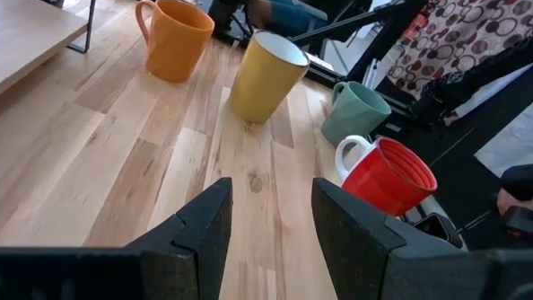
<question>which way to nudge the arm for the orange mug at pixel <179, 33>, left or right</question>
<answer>left</answer>
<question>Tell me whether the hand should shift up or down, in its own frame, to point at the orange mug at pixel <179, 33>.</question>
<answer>up</answer>
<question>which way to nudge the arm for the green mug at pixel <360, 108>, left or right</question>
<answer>right</answer>
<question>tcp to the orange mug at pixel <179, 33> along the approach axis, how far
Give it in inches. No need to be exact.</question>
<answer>~13 inches</answer>
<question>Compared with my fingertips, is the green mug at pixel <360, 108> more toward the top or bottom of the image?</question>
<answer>top</answer>
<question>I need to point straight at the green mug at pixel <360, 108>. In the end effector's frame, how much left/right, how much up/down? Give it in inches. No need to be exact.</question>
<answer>right 7 inches; down 2 inches</answer>
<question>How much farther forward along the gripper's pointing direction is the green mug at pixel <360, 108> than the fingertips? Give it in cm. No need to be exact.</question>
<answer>~37 centimeters</answer>
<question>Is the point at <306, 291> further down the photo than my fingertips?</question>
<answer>yes</answer>
